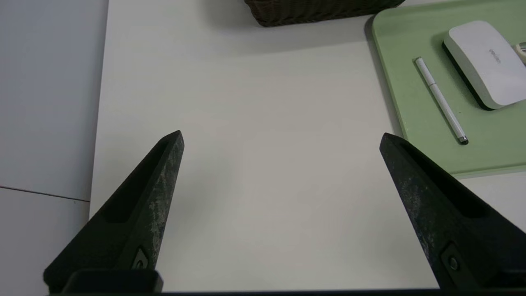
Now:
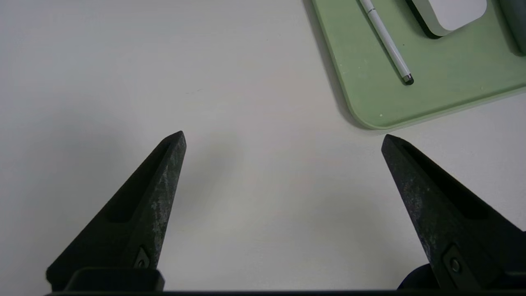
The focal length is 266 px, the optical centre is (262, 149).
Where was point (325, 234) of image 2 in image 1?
[382, 258]
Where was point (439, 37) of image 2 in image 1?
[492, 109]
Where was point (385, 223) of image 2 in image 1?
hidden
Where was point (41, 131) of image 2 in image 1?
hidden
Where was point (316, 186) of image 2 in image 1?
[378, 216]
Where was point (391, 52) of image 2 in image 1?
[448, 117]
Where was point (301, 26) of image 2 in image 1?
[374, 91]
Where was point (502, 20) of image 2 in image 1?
out of view
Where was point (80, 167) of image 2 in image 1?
[197, 173]
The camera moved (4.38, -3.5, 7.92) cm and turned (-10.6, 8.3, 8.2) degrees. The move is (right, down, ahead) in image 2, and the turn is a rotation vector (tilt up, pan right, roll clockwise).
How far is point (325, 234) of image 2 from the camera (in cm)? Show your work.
Match in image 1: (382, 258)
Lens distortion: small
With the camera's turn undone = (382, 258) rotated by (10.6, -8.3, -8.2) degrees = (343, 186)
Parallax in y = 186 − 234 = -48 px
Pixels from centre = 186 − 149 = 37 px
Depth = (focal length × move down − pixels from centre × move ahead) / parallax = (266 × (-3.5) − 37 × 7.92) / (-48) = (-931 − 293.04) / (-48) = -1224.04 / (-48) = 25.5 cm
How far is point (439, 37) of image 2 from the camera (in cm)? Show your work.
Match in image 1: (492, 109)
Lens distortion: small
With the camera's turn undone = (492, 109) rotated by (10.6, -8.3, -8.2) degrees = (431, 35)
Parallax in x = 431 − 439 = -8 px, too small to triangulate
Depth by eye ≈ 29.5 cm
